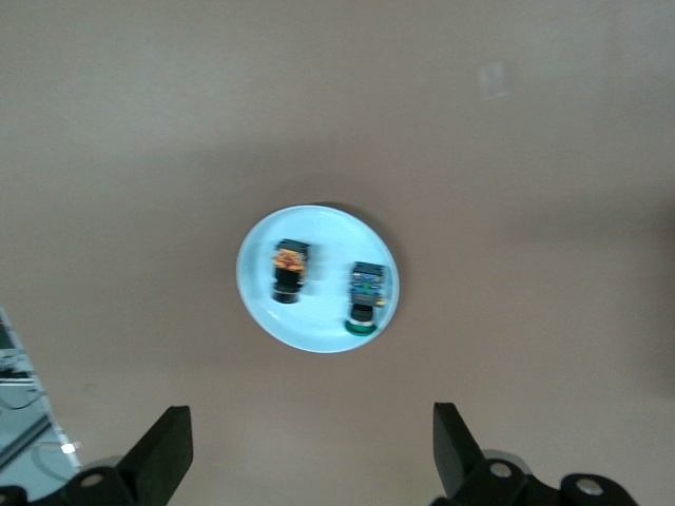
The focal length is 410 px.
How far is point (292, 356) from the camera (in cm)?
52.8
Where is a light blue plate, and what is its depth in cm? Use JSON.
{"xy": [310, 324], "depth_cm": 49.9}
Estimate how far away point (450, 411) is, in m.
0.139
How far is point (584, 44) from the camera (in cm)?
35.1
